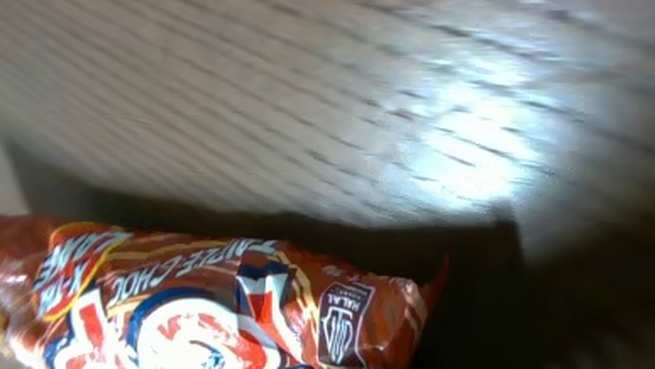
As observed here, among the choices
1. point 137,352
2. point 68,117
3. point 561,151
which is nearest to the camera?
point 561,151

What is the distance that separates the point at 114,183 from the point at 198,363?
0.178ft

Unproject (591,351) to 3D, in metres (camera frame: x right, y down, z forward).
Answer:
(0.035, 0.022, 0.069)

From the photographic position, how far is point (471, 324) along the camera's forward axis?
0.264 feet

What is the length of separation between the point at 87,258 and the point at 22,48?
54 mm

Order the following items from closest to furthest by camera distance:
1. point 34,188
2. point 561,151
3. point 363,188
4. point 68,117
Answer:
1. point 561,151
2. point 363,188
3. point 68,117
4. point 34,188

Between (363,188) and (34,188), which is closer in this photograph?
(363,188)

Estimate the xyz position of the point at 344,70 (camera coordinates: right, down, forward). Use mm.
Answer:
(2, -16, 76)

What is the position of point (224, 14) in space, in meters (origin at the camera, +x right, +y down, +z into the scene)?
(-0.016, -0.026, 0.087)

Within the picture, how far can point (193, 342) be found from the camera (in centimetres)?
9.9

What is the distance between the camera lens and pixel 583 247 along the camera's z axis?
6.4 cm

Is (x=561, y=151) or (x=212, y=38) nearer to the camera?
(x=561, y=151)

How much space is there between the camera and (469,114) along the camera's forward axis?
0.219ft

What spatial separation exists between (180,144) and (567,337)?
77 millimetres

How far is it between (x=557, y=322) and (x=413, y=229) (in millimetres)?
23

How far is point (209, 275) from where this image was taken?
0.099m

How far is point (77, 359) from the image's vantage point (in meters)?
0.118

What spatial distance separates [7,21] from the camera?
0.134m

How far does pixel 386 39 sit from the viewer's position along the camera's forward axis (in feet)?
0.230

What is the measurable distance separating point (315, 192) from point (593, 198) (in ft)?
0.143

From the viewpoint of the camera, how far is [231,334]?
0.095 metres

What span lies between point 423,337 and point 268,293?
26mm
